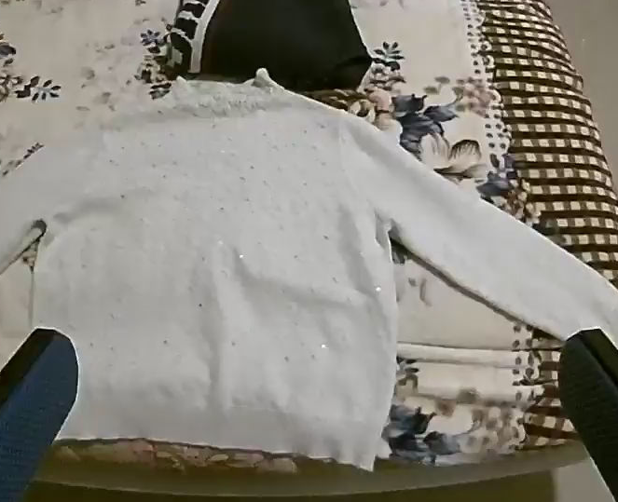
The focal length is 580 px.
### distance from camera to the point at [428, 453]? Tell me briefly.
Looking through the camera, the point at [428, 453] is about 67.4 centimeters away.

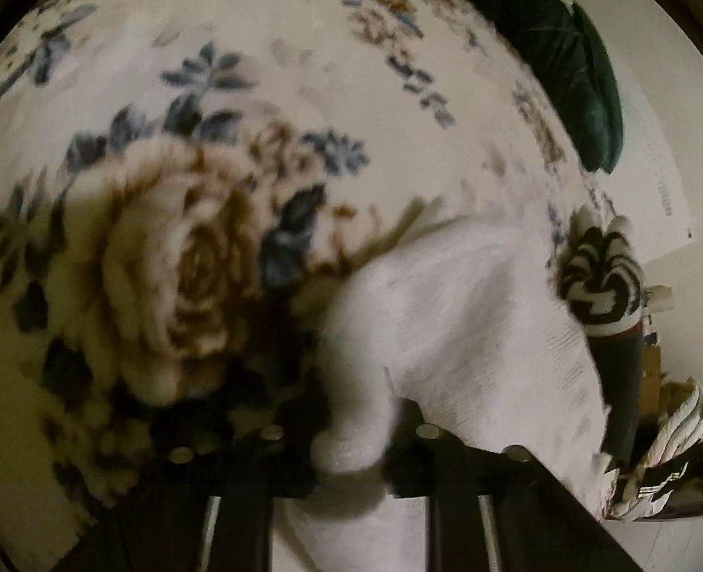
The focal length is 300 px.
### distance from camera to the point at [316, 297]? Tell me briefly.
Looking through the camera, the point at [316, 297] is about 13.2 centimeters away.

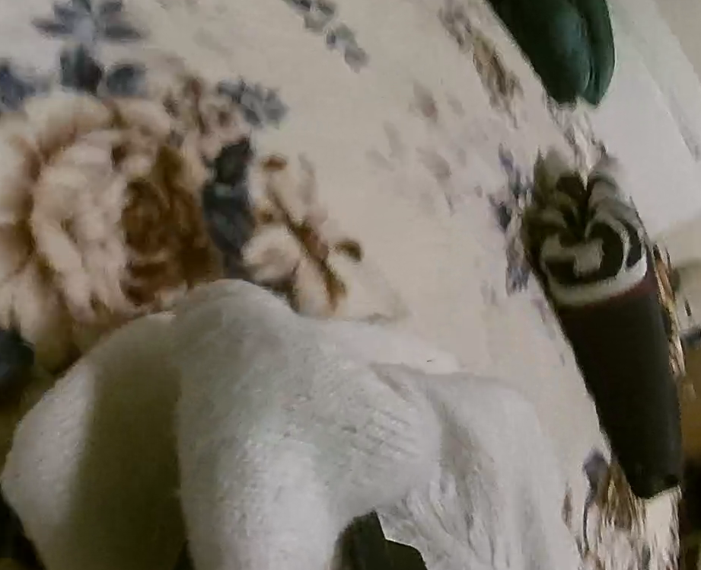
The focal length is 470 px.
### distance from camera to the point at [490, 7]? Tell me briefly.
Looking through the camera, the point at [490, 7] is about 86.8 centimeters away.

